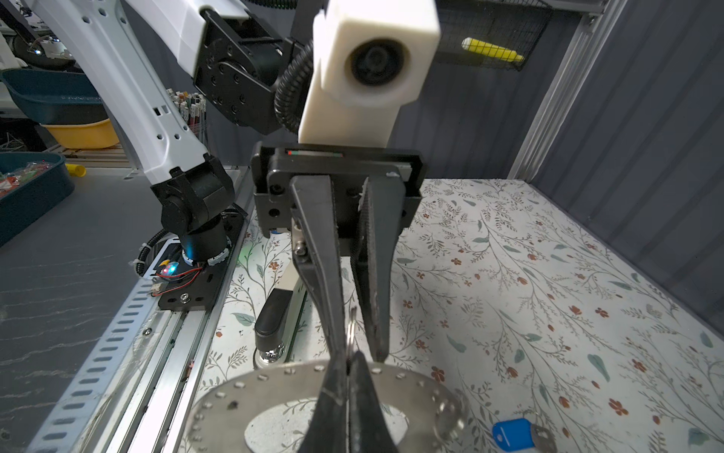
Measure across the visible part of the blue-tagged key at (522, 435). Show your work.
Real span ~ 6.4 cm
Opposite edges: (492, 434), (552, 436)
Apparent span = sqrt((552 - 492)**2 + (436 - 434)**2) = 60 px
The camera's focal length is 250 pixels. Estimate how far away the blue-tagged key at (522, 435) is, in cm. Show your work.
Depth = focal length * real span / apparent span = 250 * 6.4 / 60 = 26.7 cm
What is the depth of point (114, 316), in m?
0.328
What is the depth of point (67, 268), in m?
0.378
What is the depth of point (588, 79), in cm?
57.3
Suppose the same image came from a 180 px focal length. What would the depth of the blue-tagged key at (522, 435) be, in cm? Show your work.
Depth = focal length * real span / apparent span = 180 * 6.4 / 60 = 19.2 cm
